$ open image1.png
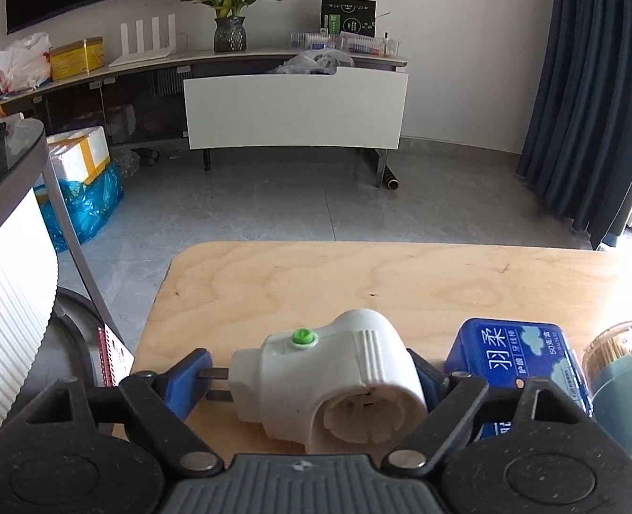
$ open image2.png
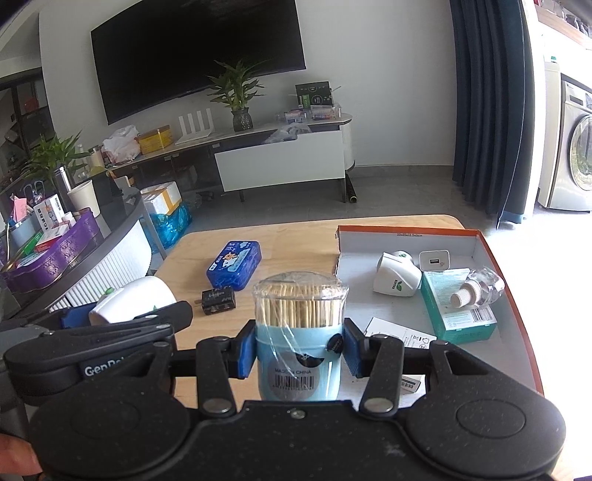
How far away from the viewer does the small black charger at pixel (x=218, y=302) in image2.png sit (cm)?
35.6
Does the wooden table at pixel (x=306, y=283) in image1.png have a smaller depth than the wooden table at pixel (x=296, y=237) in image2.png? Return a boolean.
True
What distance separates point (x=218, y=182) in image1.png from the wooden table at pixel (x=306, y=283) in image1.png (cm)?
101.5
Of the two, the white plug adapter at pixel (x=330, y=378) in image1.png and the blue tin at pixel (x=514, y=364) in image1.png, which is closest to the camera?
white plug adapter
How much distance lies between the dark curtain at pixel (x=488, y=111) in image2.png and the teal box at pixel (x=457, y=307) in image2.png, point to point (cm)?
119.3
